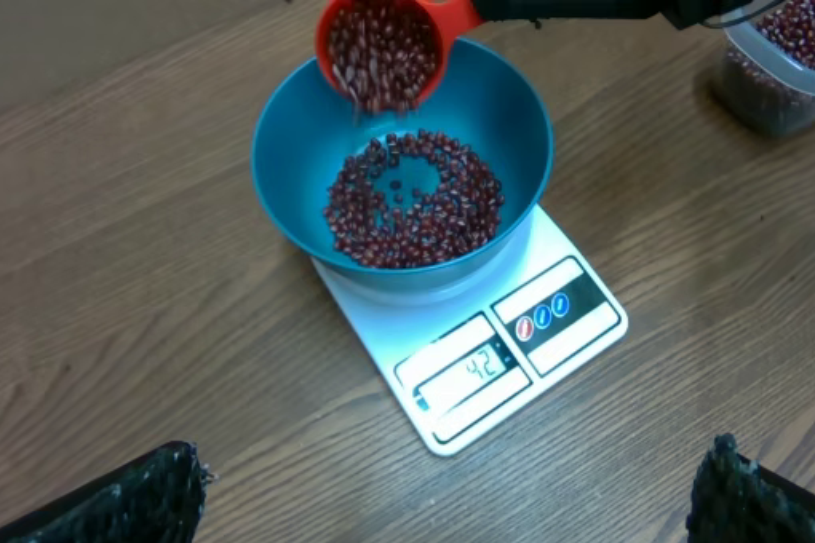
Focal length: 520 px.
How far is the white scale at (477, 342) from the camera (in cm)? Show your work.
True span ≈ 15.3 cm
Opposite edges: (375, 362), (570, 239)
Span in pixels = √((570 − 375)² + (362 − 239)²) = 231 px
Distance from the camera = focal length × true span ÷ span in pixels = 520 × 15.3 ÷ 231 = 34.4 cm
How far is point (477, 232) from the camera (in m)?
0.330
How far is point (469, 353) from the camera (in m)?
0.325
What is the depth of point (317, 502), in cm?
30.8
